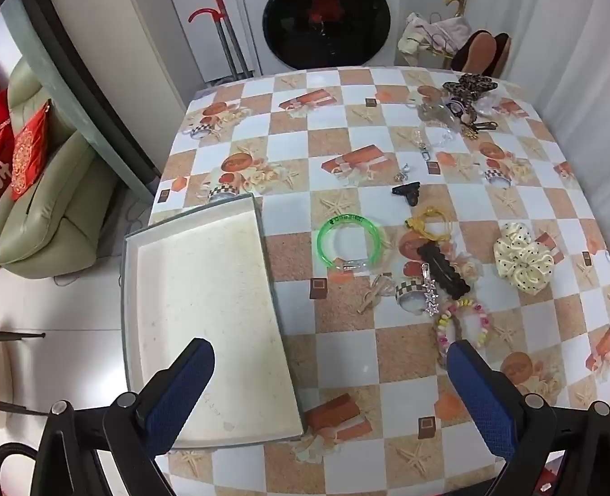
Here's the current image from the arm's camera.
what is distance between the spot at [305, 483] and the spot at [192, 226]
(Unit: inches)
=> 14.1 inches.
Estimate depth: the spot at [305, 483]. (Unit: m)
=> 0.223 metres.
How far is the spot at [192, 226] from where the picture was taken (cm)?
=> 37.4 centimetres.
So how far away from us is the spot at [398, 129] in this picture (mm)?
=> 415 millimetres.
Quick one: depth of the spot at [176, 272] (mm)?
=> 350 millimetres.
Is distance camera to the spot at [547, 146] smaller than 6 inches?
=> No.
